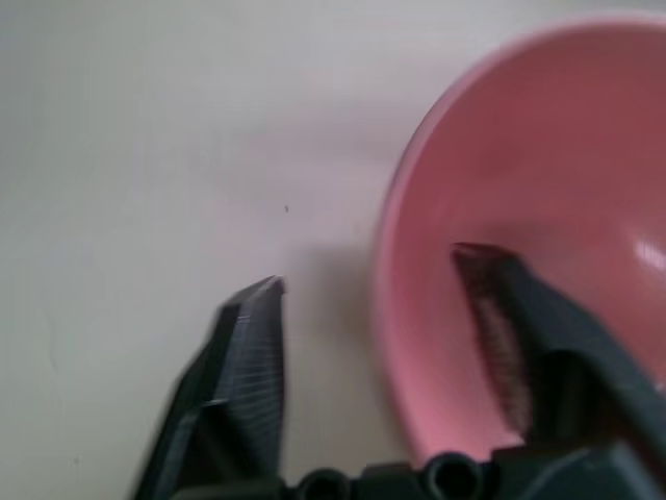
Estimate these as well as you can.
Along the camera's viewing axis, point column 269, row 448 is 77 millimeters out.
A string stretched from point column 269, row 448 to point column 242, row 384 would measure 15 millimeters.
From the viewpoint of this photo, point column 273, row 451 is 79 millimeters away.
The actual distance between point column 273, row 451 and point column 255, row 389 is close to 14 millimeters.
From the viewpoint of this photo, point column 237, row 334 is 75 millimeters away.
